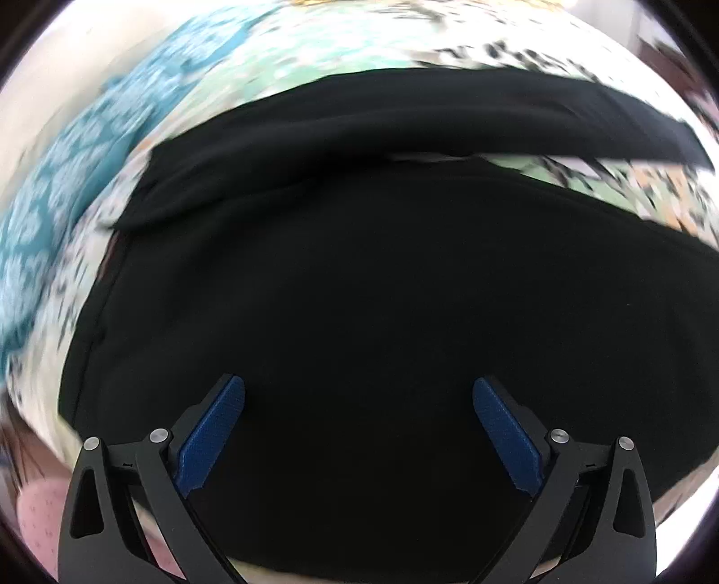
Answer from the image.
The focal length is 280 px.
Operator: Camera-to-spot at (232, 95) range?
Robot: 0.295 m
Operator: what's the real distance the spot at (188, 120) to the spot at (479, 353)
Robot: 0.461 m
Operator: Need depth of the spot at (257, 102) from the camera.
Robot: 0.241 m
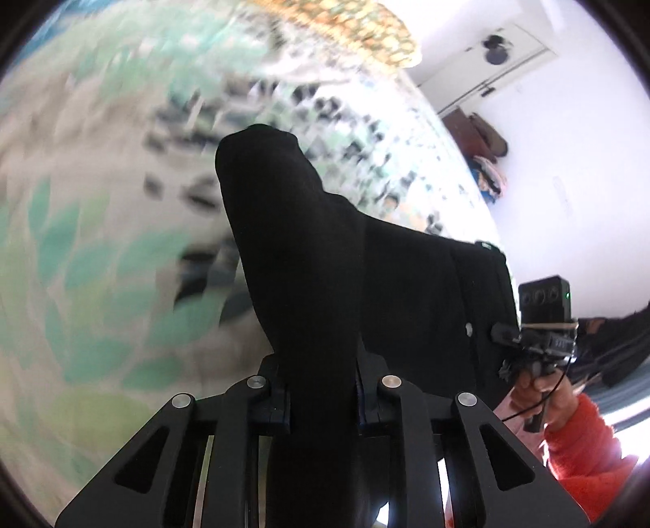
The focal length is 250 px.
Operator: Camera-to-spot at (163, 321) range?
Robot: 0.141 m
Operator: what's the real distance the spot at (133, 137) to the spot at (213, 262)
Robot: 0.160 m
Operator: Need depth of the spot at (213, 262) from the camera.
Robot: 0.178 m
